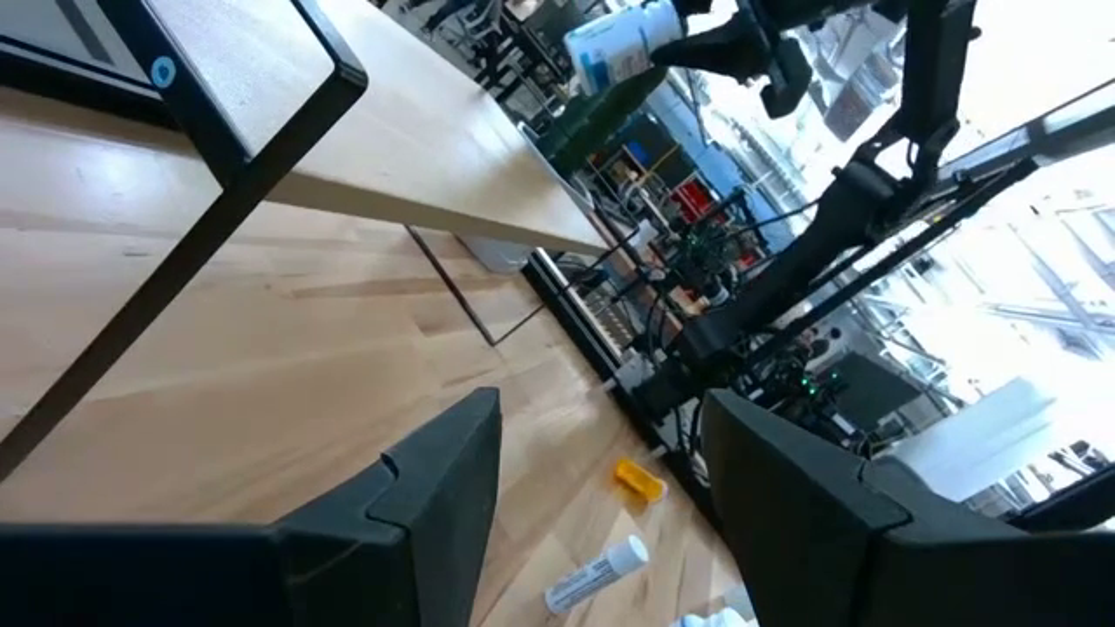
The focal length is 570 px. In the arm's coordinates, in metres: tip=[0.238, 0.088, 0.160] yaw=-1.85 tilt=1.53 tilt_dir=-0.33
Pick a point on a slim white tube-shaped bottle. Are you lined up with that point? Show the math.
Slim white tube-shaped bottle: at (624, 558)
Where the gripper would land if lowered vertically: below the image
Offset right in the image ≈ 0.173 m
Offset up in the image ≈ 0.162 m
Image right, in the arm's axes = (cos(yaw), sin(yaw)) = (cos(-1.85), sin(-1.85)) = (-0.276, -0.961)
Image up, in the arm's axes = (-sin(yaw), cos(yaw)) = (0.961, -0.276)
Move = offset right × image right + offset up × image up = 0.173 × (-0.276, -0.961) + 0.162 × (0.961, -0.276) = (0.108, -0.211) m
Target = tip + move = (0.238, 0.088) + (0.108, -0.211) = (0.346, -0.123) m
Distance to move = √(0.108² + (-0.211)²) = 0.237 m
Lined up (within 0.02 m)? 0.237 ≥ 0.02, so no
